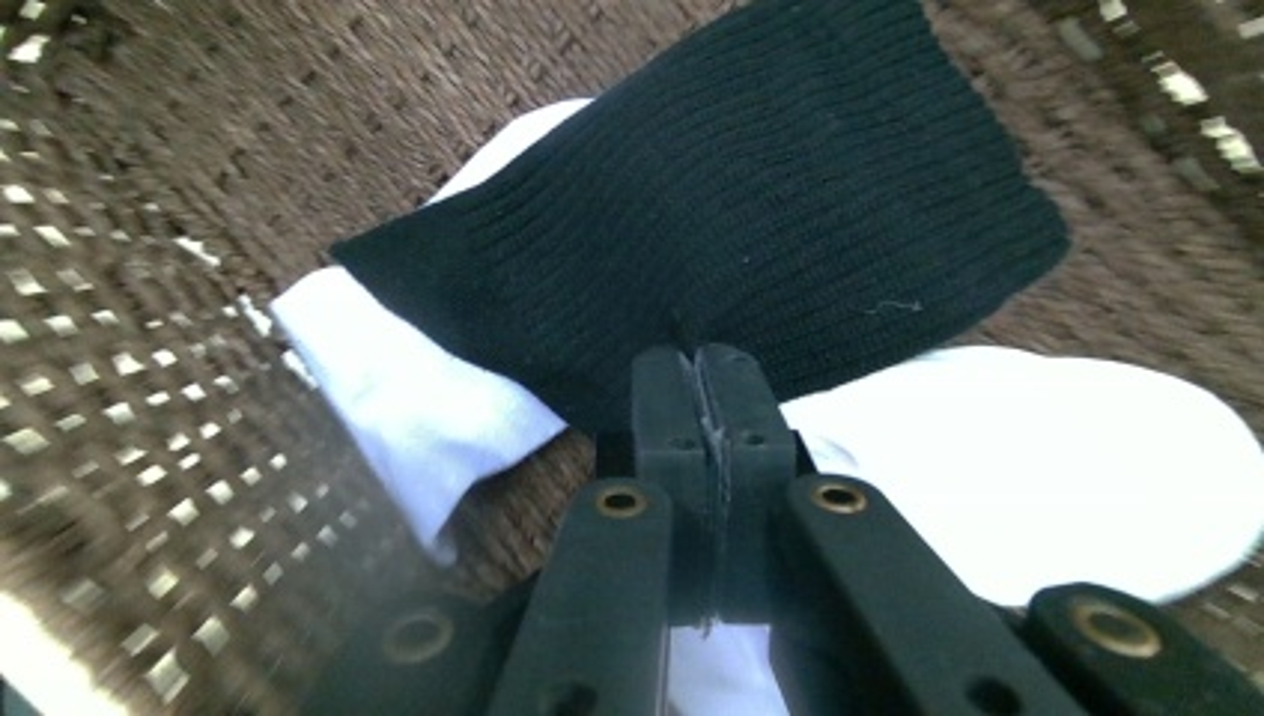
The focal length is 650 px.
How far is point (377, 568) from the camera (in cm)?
17.4
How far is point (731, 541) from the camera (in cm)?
8.2
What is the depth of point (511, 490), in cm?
21.6
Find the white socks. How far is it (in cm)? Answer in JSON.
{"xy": [1044, 460], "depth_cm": 18.9}
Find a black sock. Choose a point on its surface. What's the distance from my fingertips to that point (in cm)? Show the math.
Where the fingertips would meet: at (682, 395), depth ≈ 11.2 cm
Black sock: at (746, 210), depth ≈ 17.7 cm
Forward = object depth − fingertip depth = 17.7 − 11.2 = 6.5 cm
Right of the fingertips ≈ 2.3 cm
Down from the fingertips ≈ -4.7 cm
Distance = √(forward² + right² + down²) = √(6.5² + 2.3² + (-4.7)²) = 8.3 cm
